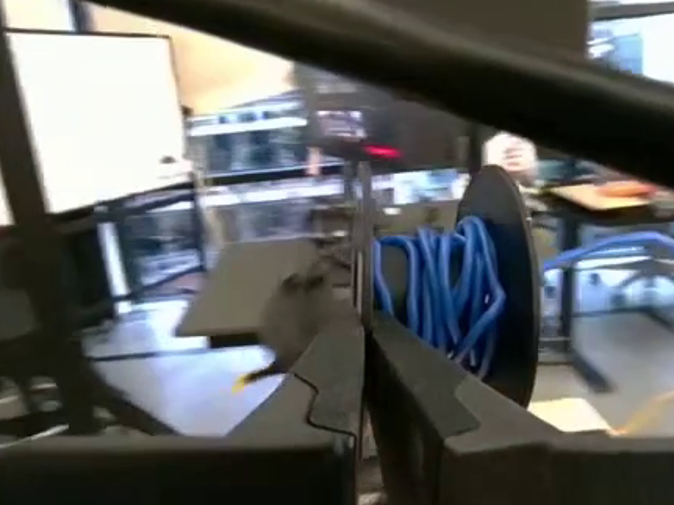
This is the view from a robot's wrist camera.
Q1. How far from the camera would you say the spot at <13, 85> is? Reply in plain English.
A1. Looking through the camera, the spot at <13, 85> is about 21.1 inches away.

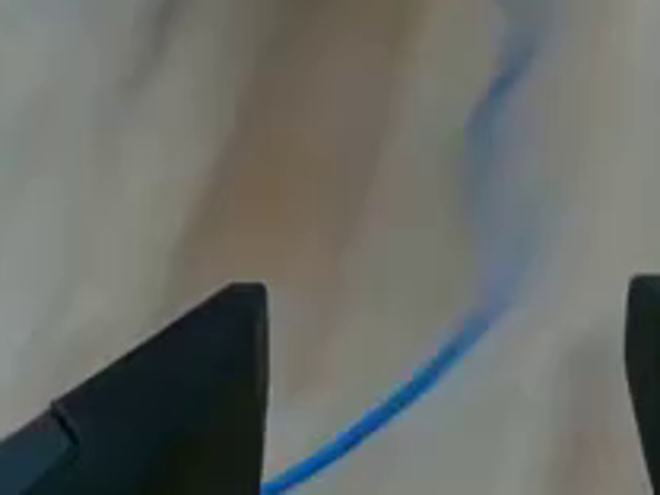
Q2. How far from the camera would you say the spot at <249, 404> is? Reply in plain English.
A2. Looking through the camera, the spot at <249, 404> is about 3.7 inches away.

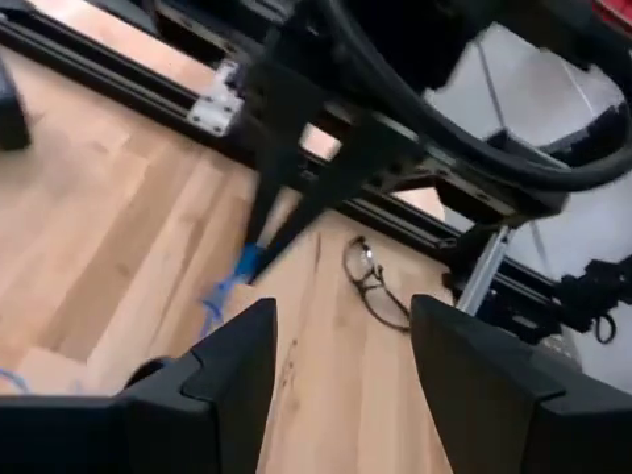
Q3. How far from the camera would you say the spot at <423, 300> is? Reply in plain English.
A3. Looking through the camera, the spot at <423, 300> is about 4.0 inches away.

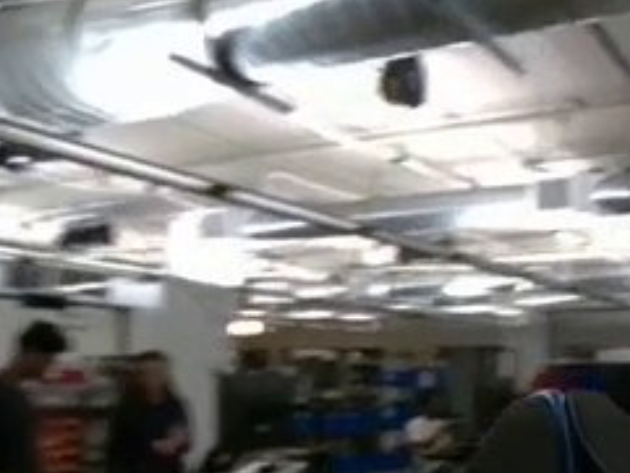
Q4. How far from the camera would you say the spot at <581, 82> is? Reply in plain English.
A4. Looking through the camera, the spot at <581, 82> is about 164.8 inches away.

